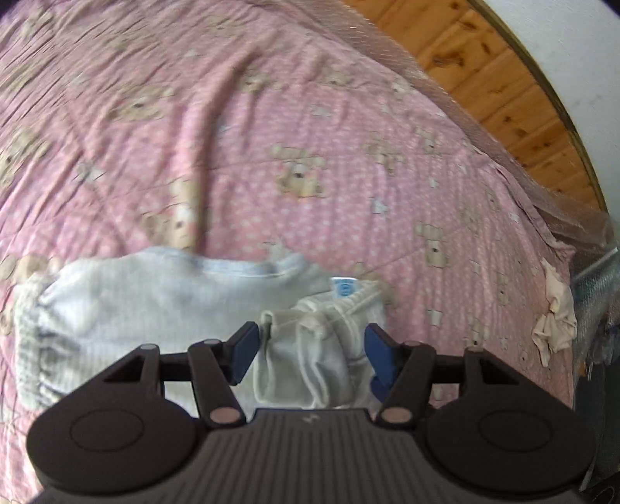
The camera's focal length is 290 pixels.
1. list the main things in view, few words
Patterned bed sheet, pale garment, black gripper with blue fingertips, wood paneling, crumpled cream cloth
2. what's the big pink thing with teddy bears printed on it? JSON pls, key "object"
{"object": "bed sheet"}
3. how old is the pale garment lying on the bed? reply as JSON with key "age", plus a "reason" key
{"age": null, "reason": "can't tell a garment's age from a photo"}
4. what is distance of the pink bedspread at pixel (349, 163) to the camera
28.6 centimetres, roughly.
